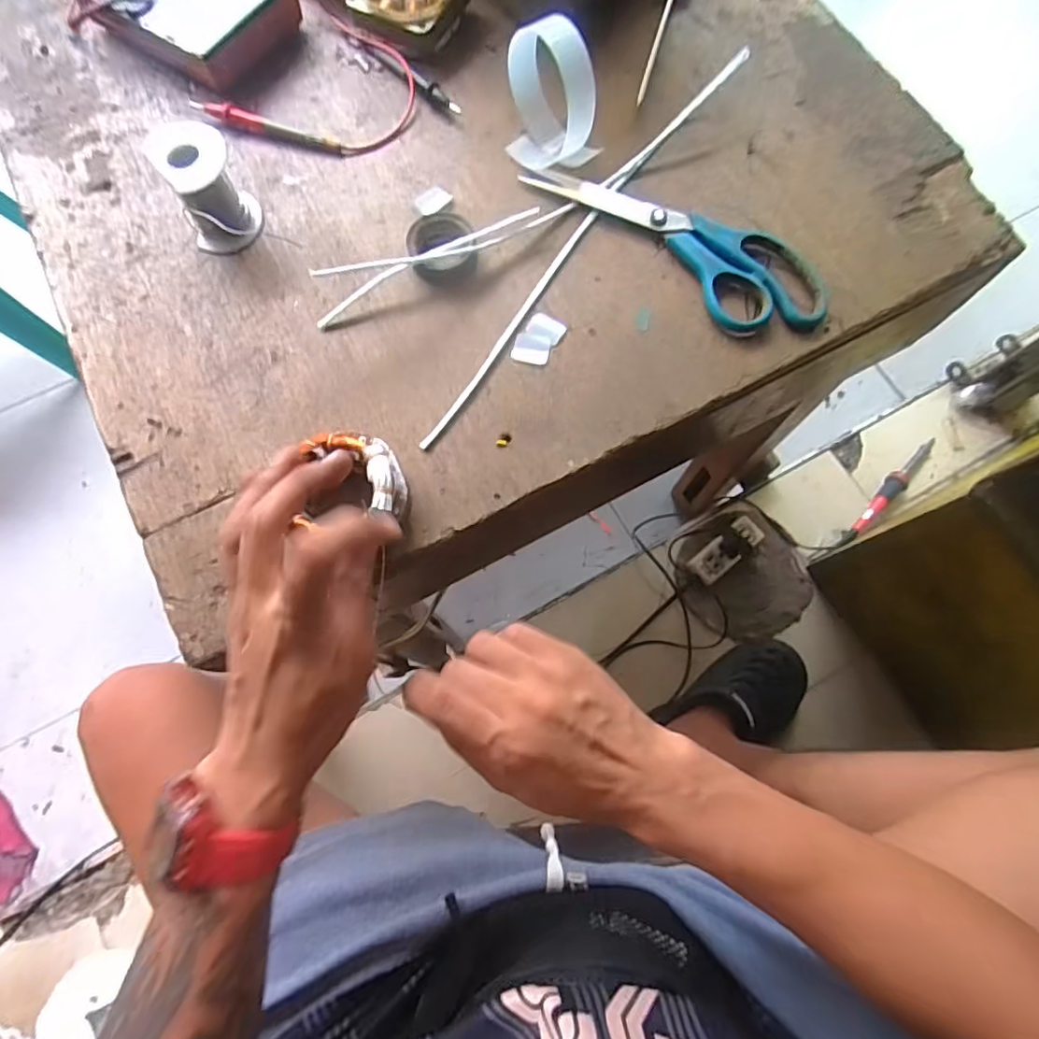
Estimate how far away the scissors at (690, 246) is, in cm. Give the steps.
Opposite edges: (520, 177), (825, 320)
Actual span across the line of sight ~ 23.7 cm
Span in the image = sqrt((825 - 520)**2 + (320 - 177)**2) = 337 px
Focal length ~ 570 px
Distance from the camera = focal length * actual span / span in the image = 570 * 23.7 / 337 = 40.1 cm
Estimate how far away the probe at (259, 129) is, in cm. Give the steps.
Opposite edges: (191, 101), (343, 155)
Actual span across the line of sight ~ 12.0 cm
Span in the image = sqrt((343 - 191)**2 + (155 - 101)**2) = 161 px
Distance from the camera = focal length * actual span / span in the image = 570 * 12.0 / 161 = 42.5 cm
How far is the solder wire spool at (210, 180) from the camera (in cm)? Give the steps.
Opposite edges: (170, 121), (243, 249)
Actual span across the line of sight ~ 10.0 cm
Span in the image = sqrt((243 - 170)**2 + (249 - 121)**2) = 147 px
Distance from the camera = focal length * actual span / span in the image = 570 * 10.0 / 147 = 38.8 cm
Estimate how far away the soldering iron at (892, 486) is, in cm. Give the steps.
Opposite edges: (935, 440), (839, 546)
Actual span across the line of sight ~ 21.1 cm
Span in the image = sqrt((935 - 839)**2 + (546 - 440)**2) = 143 px
Distance from the camera = focal length * actual span / span in the image = 570 * 21.1 / 143 = 84.1 cm
